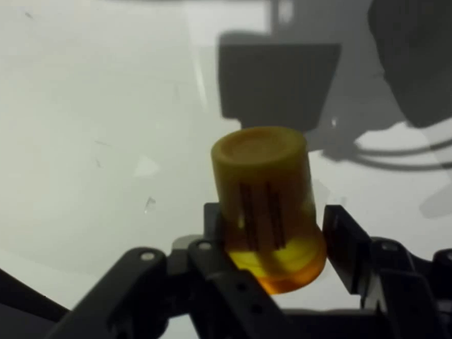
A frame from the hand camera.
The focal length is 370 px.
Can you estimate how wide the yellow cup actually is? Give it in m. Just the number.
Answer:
0.037
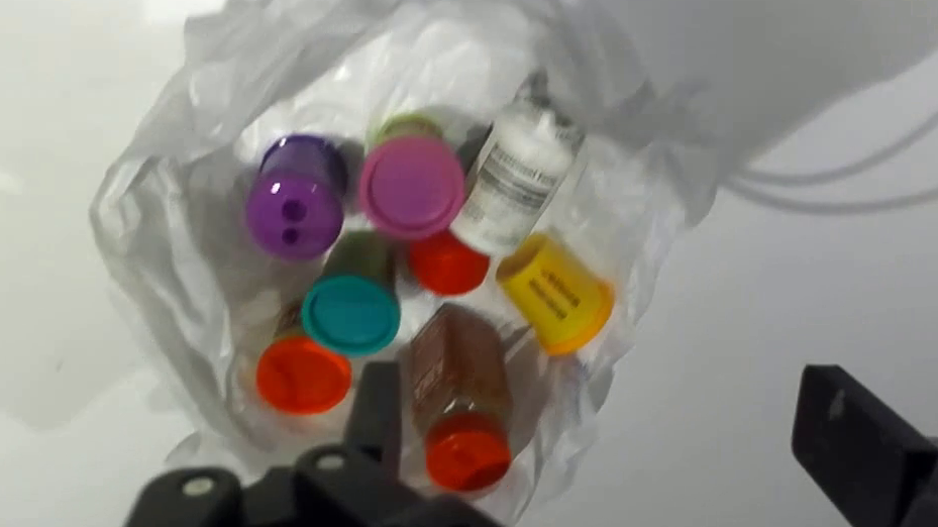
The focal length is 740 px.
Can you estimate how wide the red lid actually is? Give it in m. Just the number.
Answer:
0.043
